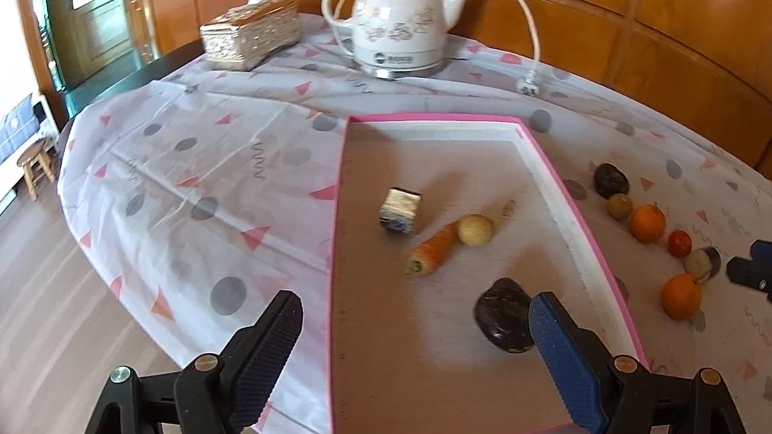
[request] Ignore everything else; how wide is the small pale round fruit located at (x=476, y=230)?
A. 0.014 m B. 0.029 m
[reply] B. 0.029 m
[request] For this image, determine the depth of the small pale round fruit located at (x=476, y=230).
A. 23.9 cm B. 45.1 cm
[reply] A. 23.9 cm
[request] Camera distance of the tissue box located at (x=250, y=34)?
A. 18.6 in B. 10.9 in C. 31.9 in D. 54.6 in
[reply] A. 18.6 in
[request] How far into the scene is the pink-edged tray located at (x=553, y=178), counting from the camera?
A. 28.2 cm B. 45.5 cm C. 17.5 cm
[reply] A. 28.2 cm
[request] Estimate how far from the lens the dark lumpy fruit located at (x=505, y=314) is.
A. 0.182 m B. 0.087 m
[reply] A. 0.182 m
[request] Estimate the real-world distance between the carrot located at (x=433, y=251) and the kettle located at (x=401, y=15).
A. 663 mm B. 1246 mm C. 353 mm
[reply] C. 353 mm
